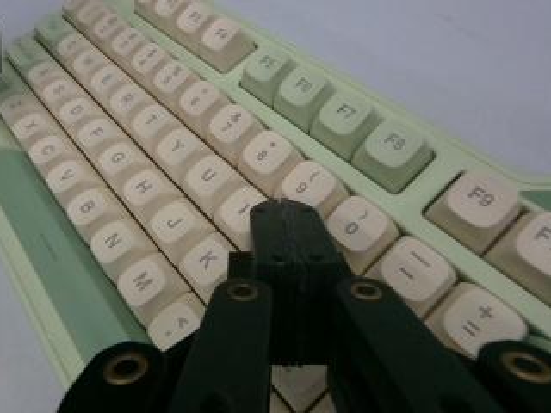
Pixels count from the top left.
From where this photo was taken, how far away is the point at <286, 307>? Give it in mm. Approximately 73 mm.
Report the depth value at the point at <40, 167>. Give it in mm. Approximately 140 mm.
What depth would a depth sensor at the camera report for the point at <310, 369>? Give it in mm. Approximately 80 mm.
